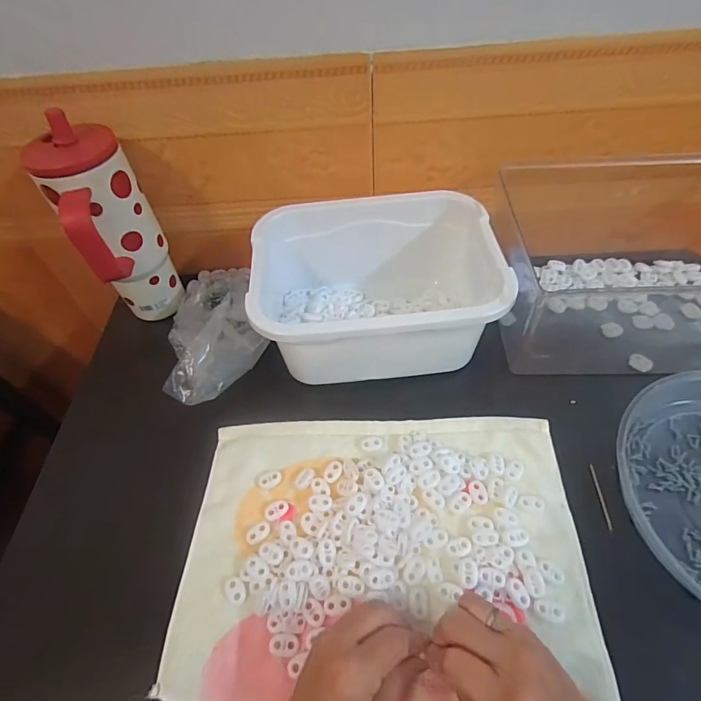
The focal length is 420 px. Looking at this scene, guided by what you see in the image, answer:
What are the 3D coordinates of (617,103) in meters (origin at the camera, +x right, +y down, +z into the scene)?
(0.269, -0.249, 0.424)

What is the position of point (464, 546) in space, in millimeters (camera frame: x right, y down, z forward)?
(96, 167, 357)

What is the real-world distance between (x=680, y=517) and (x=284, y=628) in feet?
1.151

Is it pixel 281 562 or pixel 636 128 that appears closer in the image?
pixel 281 562

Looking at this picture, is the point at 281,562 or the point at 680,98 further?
the point at 680,98

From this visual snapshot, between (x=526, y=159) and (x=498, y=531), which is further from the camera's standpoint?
(x=526, y=159)

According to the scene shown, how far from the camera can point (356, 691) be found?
0.257 meters

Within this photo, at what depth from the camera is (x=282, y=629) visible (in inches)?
12.96

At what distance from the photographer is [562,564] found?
349 mm

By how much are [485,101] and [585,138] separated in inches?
4.72

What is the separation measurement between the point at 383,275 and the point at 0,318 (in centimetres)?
64.0

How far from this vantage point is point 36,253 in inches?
23.14

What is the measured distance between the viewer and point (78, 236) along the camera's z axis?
385mm

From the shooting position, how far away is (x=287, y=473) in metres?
0.411

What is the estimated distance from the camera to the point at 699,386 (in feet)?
1.354

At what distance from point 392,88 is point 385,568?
0.449 meters

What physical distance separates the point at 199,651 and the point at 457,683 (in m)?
0.199

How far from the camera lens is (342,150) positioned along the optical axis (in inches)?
18.27

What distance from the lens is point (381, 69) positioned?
40.9cm

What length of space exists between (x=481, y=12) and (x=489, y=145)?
0.699 meters

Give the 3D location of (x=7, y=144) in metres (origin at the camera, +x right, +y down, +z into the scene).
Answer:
(-0.405, -0.243, 0.497)
